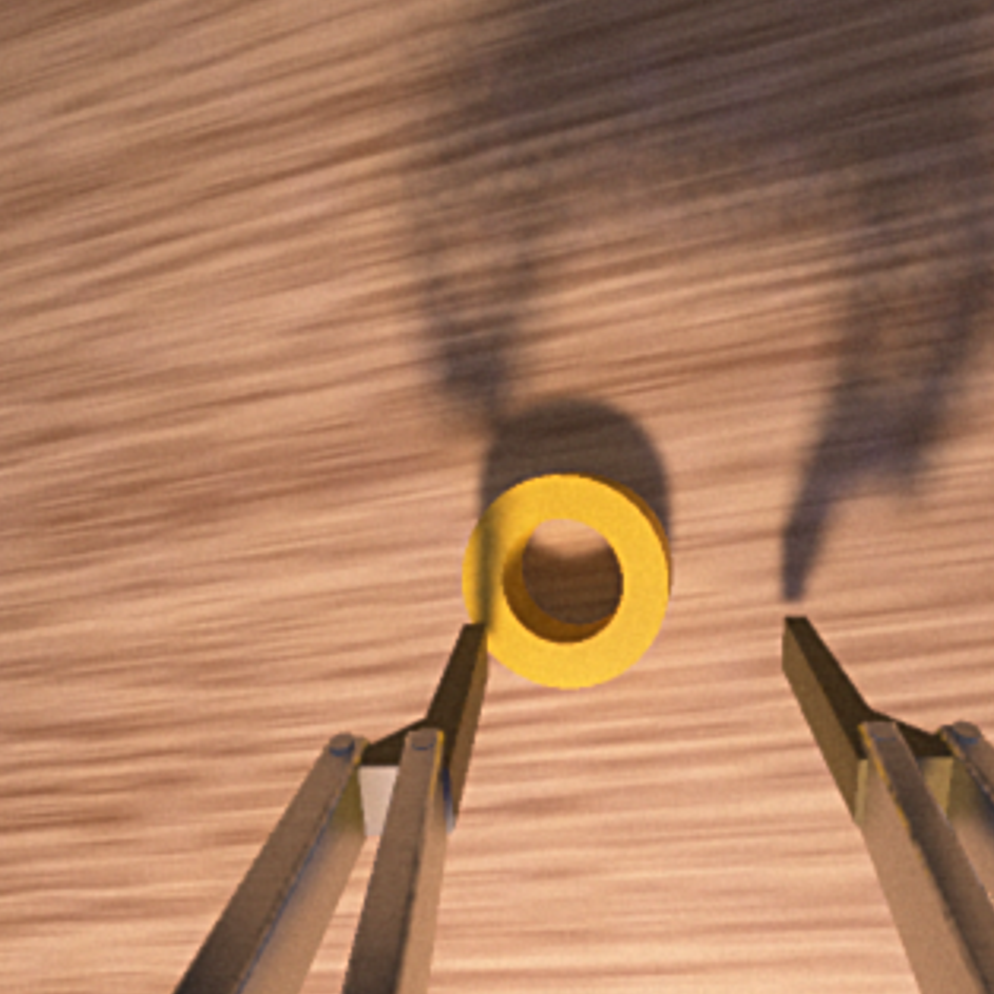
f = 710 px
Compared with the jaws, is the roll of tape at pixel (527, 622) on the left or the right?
left
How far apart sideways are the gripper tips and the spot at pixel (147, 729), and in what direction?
left 15.2 centimeters
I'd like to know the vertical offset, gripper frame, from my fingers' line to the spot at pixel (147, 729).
down 5.4 centimeters
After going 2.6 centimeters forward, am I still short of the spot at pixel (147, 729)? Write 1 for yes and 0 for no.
1
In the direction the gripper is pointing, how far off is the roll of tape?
1.2 centimeters
